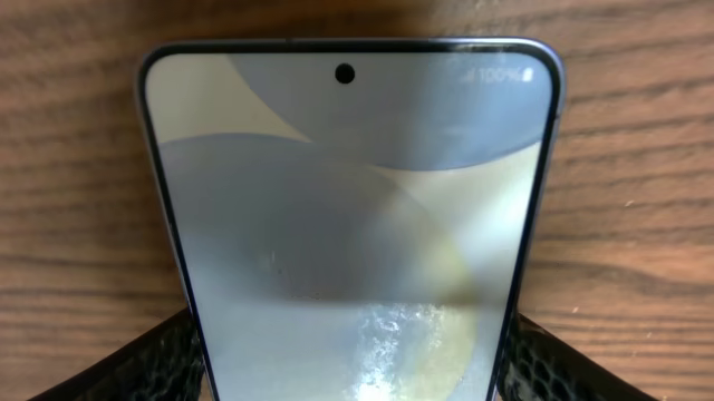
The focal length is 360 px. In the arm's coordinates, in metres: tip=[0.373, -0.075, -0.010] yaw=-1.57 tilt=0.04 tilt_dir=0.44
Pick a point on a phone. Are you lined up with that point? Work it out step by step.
Phone: at (350, 152)
Spot straight below the gripper: (354, 329)
Error right in the image ≈ -0.001 m
Error up in the image ≈ 0.051 m
Image right, in the arm's axes = (cos(yaw), sin(yaw)) = (cos(-1.57), sin(-1.57)) = (0.001, -1.000)
Image up, in the arm's axes = (-sin(yaw), cos(yaw)) = (1.000, 0.001)
Move = error right · image right + error up · image up = -0.001 · (0.001, -1.000) + 0.051 · (1.000, 0.001) = (0.051, 0.001) m
Goal = tip + move = (0.373, -0.075) + (0.051, 0.001) = (0.424, -0.074) m
Length of the move = √(0.051² + 0.001²) = 0.051 m
Lined up (within 0.02 m)? 0.051 ≥ 0.02, so no
